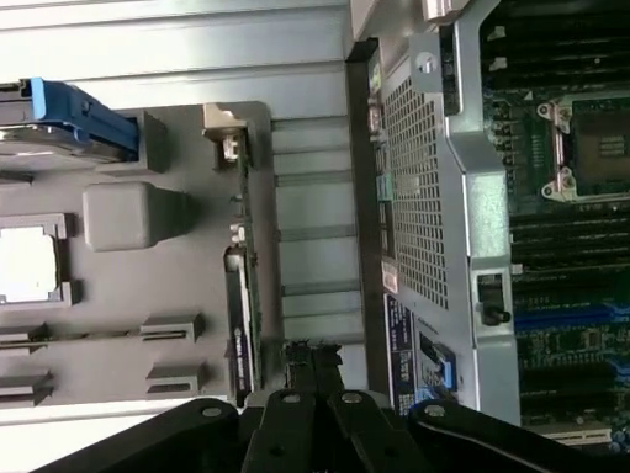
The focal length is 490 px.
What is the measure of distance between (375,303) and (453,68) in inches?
7.19

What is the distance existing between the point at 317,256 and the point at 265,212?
49 millimetres

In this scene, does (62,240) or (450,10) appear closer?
(450,10)

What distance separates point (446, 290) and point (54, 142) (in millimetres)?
183

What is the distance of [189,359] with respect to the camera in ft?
1.119

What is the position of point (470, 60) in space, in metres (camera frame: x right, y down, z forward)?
(0.063, -0.071, 0.198)

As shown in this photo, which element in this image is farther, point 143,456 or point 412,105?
point 412,105

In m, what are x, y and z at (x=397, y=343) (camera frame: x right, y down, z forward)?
(0.057, 0.073, 0.342)

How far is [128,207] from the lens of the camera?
19.8 cm

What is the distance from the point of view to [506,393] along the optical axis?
0.192m

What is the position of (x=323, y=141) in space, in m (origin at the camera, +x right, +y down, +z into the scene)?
(0.006, -0.068, 0.344)

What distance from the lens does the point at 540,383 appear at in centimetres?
35.0

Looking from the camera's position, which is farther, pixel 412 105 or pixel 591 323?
pixel 591 323

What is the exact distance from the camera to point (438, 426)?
0.101 meters

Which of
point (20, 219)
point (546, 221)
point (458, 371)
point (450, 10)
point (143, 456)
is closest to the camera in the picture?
point (143, 456)

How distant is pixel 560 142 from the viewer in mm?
335

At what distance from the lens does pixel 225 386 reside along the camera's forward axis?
344mm

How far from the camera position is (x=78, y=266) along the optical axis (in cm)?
33.1

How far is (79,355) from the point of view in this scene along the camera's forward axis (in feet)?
1.098

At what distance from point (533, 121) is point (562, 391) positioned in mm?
189

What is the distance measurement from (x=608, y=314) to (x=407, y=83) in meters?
0.228

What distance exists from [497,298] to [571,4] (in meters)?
0.243

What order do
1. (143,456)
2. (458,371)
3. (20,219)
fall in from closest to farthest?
(143,456) < (458,371) < (20,219)
